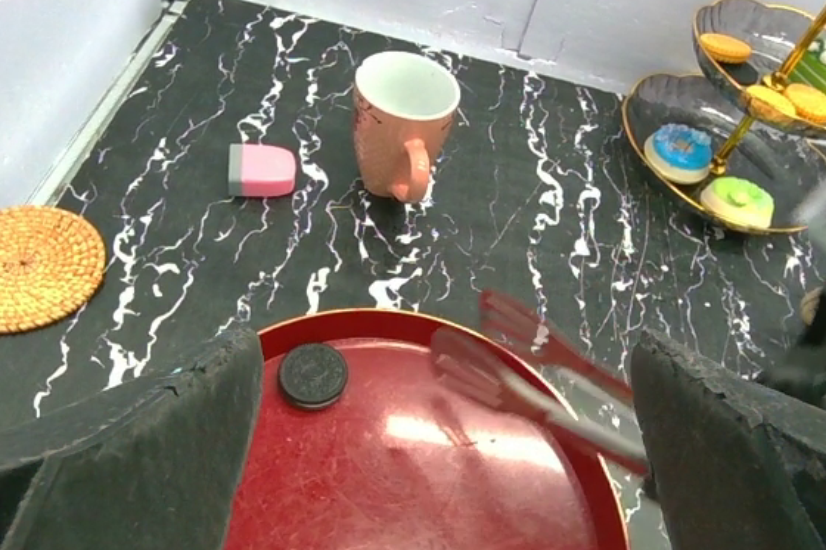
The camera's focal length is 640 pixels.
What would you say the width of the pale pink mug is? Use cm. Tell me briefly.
Around 7.1 cm, I'd say.

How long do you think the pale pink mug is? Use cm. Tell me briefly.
around 11.8 cm

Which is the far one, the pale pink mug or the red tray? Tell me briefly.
The pale pink mug, it's more distant.

